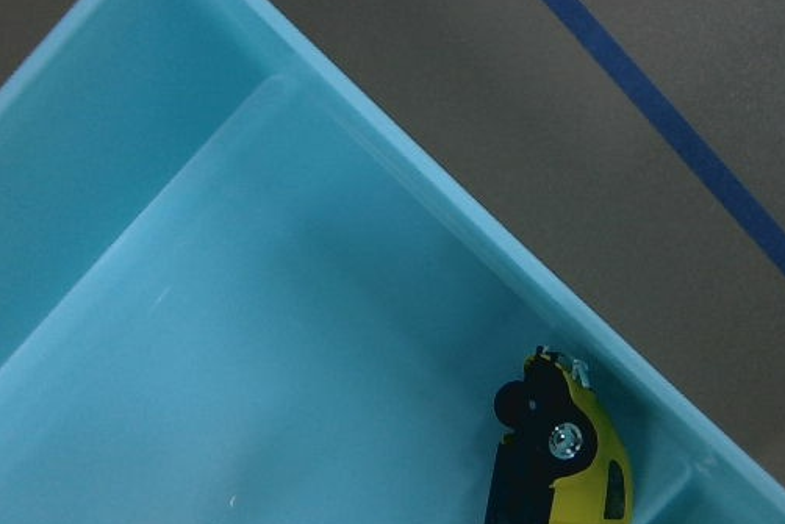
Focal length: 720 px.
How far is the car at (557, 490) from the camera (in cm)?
23.0
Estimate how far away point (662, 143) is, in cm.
27.2
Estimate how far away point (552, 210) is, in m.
0.276
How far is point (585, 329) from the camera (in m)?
0.175
